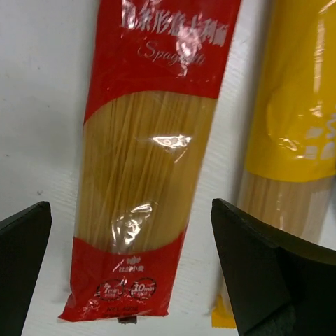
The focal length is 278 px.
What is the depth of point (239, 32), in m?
0.180
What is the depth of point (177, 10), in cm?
14.2
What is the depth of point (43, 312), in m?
0.237
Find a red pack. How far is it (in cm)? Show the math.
Pixel: (146, 161)
Edge pixels: (83, 151), (200, 166)
Span in the image = √((200 − 83)² + (166 − 151)²) = 118 px
Physical span ≈ 7.7 cm
Depth = focal length × physical span ÷ span in the image = 278 × 7.7 ÷ 118 = 18.1 cm
